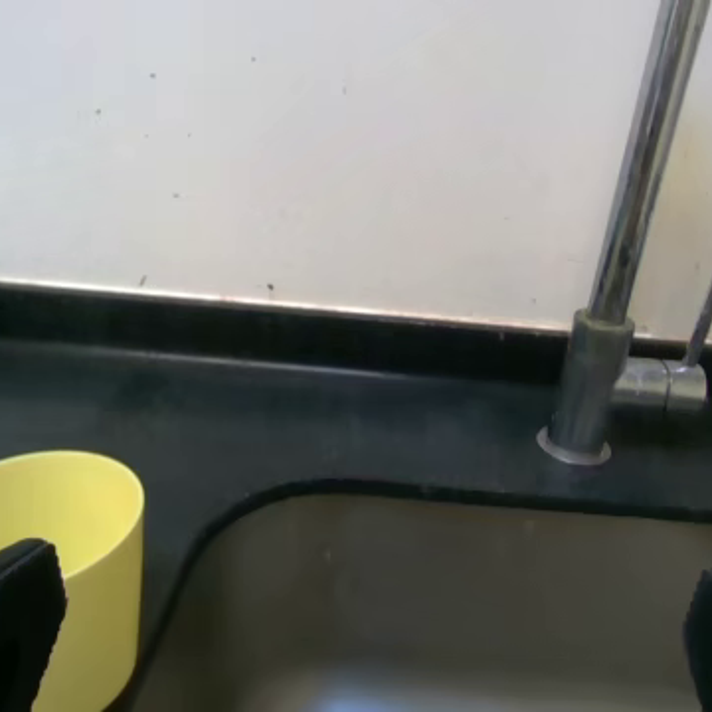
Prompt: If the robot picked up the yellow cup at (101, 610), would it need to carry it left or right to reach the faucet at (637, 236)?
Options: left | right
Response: right

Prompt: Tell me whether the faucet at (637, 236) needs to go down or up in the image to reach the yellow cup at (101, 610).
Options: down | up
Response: down

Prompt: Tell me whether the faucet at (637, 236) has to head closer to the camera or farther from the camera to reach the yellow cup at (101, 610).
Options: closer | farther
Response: closer

